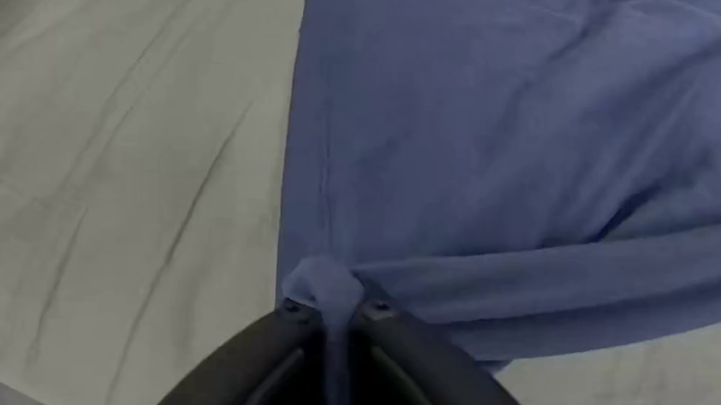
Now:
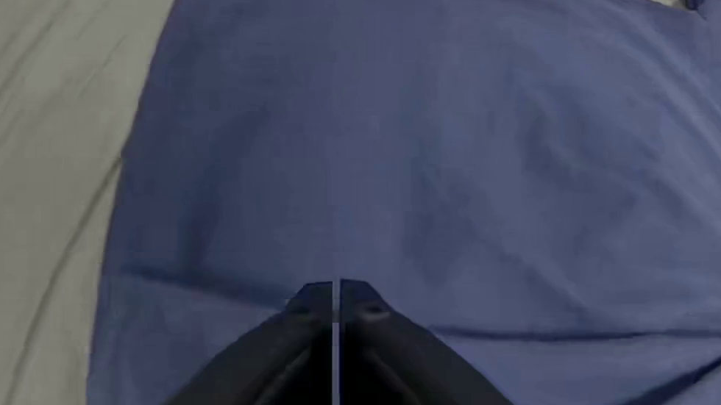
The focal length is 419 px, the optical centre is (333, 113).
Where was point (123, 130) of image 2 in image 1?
[301, 13]
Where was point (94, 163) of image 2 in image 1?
[278, 36]
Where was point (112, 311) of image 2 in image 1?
[303, 136]
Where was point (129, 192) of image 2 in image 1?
[313, 50]
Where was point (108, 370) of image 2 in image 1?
[298, 186]
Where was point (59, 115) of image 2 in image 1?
[242, 10]
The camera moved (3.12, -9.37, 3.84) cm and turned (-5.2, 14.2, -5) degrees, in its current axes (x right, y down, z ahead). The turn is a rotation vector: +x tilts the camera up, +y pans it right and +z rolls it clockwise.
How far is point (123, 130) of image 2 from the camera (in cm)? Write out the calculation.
In image 1: (301, 13)
Lens distortion: too large to triangulate
Depth ≈ 18.9 cm
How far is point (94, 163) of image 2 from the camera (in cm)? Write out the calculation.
In image 1: (278, 36)
Lens distortion: too large to triangulate
Depth ≈ 17.9 cm
